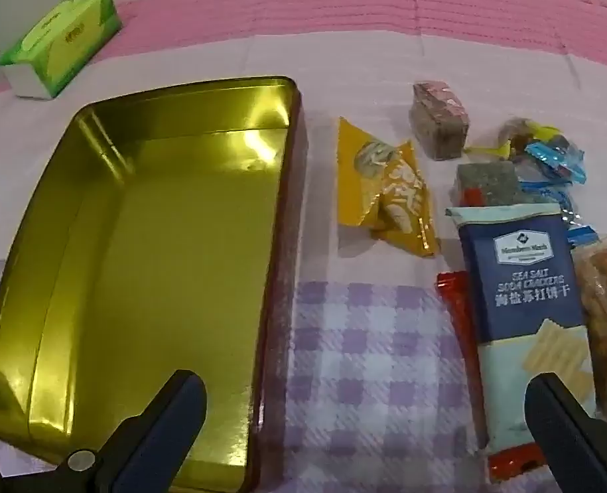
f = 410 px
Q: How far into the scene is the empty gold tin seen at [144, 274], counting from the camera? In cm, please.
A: approximately 24.5 cm
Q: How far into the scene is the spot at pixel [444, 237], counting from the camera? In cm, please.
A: approximately 22.8 cm
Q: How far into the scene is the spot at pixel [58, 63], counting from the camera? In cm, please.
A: approximately 36.1 cm
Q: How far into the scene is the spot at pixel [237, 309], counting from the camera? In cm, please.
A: approximately 22.5 cm
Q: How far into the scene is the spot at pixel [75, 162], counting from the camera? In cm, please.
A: approximately 26.7 cm
